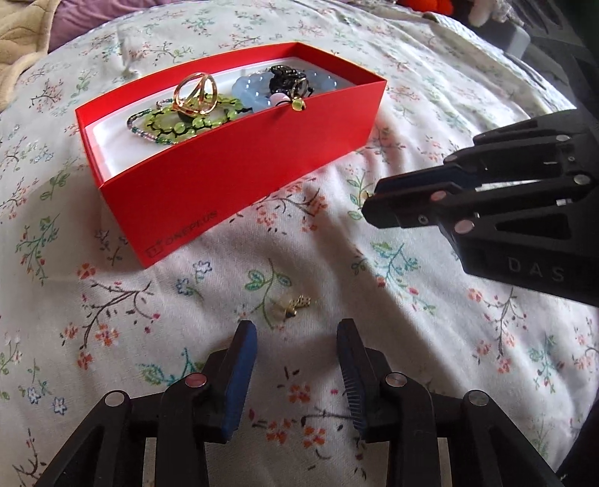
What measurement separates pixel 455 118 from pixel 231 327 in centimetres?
30.0

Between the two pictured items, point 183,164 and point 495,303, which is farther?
point 495,303

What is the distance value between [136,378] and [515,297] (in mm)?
217

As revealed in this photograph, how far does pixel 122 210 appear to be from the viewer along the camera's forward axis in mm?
90

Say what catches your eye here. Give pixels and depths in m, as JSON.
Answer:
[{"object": "small gold earring", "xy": [294, 304], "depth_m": 0.125}, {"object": "red box", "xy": [239, 180], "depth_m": 0.129}]

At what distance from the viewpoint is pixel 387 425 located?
0.202 feet

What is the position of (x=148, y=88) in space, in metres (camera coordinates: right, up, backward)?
(-0.095, 0.103, -0.131)

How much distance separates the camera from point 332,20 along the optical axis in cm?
34.5

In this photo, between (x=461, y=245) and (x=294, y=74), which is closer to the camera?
(x=461, y=245)

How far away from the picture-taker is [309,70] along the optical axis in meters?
0.17

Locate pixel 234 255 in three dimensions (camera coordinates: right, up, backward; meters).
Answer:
(-0.033, -0.002, -0.134)

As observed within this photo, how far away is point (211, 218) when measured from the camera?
13.5cm

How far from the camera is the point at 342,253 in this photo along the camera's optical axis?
140 millimetres

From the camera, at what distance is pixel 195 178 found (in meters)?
0.11

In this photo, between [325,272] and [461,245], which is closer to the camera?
[461,245]

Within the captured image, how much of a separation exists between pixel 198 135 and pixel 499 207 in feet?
0.40

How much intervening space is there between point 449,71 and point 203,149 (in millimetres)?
437

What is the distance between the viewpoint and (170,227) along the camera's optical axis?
11.7 centimetres
